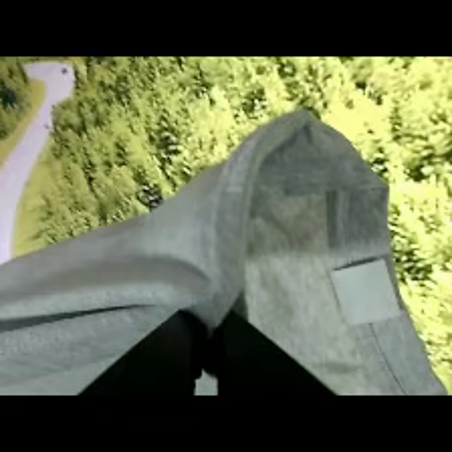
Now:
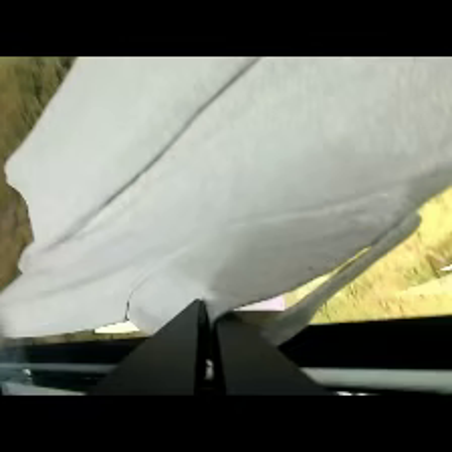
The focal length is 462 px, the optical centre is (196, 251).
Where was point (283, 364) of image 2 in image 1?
on the gripper
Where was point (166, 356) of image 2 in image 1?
on the gripper
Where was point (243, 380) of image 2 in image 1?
on the gripper
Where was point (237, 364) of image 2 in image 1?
on the gripper
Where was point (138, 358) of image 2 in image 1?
on the gripper
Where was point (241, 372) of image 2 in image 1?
on the gripper
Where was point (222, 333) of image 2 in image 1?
on the gripper
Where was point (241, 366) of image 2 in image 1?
on the gripper
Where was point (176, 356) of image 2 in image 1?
on the gripper
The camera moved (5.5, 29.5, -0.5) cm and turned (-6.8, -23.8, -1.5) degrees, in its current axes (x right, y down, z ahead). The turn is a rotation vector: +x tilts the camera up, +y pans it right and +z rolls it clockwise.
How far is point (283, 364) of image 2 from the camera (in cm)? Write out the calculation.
Match in image 1: it moves with the camera, so can't triangulate
Depth ≈ 11.4 cm
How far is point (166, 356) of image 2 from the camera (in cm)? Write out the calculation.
Match in image 1: it moves with the camera, so can't triangulate
Depth ≈ 11.6 cm
